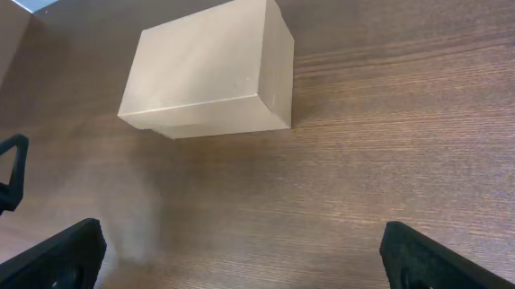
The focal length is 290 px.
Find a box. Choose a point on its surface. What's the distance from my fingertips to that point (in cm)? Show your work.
Where the fingertips would meet: at (243, 233), depth ≈ 9.5 cm
Box: at (208, 88), depth ≈ 30.9 cm
Forward = object depth - fingertip depth = 30.9 - 9.5 = 21.4 cm
Right of the fingertips ≈ -3.7 cm
Down from the fingertips ≈ -7.5 cm
Straight-line distance = sqrt(forward^2 + right^2 + down^2) = sqrt(21.4^2 + (-3.7)^2 + (-7.5)^2) = 23.0 cm
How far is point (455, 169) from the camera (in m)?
0.270
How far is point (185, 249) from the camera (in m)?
0.375
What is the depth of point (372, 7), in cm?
37.0
